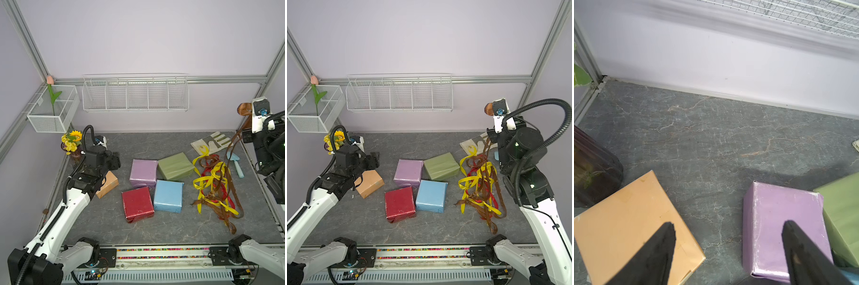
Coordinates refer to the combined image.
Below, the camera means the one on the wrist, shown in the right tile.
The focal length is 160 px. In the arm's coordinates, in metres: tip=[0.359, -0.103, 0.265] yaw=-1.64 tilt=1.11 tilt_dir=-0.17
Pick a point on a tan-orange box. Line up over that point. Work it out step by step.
Tan-orange box: at (628, 226)
Going straight down, the gripper lands at: (701, 252)
Error right in the picture ≈ -0.114 m
Error up in the picture ≈ 0.029 m
Picture right, in the arm's axes = (cos(yaw), sin(yaw)) = (cos(-1.64), sin(-1.64)) = (-0.069, -0.998)
Picture up, in the arm's axes = (-sin(yaw), cos(yaw)) = (0.998, -0.069)
Move = error right × picture right + error up × picture up = -0.114 × (-0.069, -0.998) + 0.029 × (0.998, -0.069) = (0.037, 0.112) m
New position = tip + move = (0.359, -0.103) + (0.037, 0.112) = (0.396, 0.009) m
Length of the move = √(0.037² + 0.112²) = 0.118 m
Lined up before moving (within 0.02 m)? 0.118 ≥ 0.02, so no
